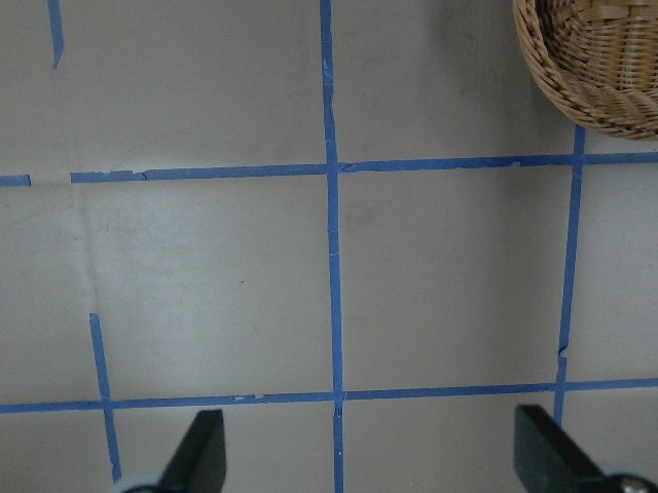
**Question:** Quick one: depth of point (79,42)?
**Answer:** 429 millimetres

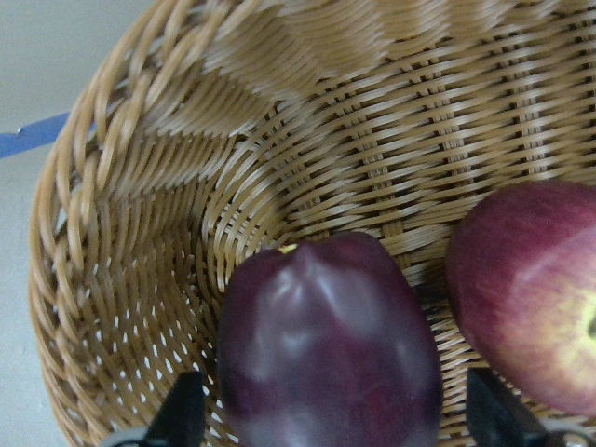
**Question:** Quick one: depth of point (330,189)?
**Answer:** 184 millimetres

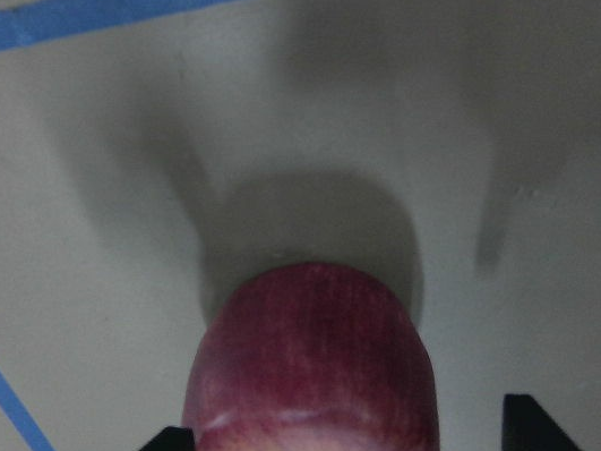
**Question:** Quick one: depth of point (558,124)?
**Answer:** 149 millimetres

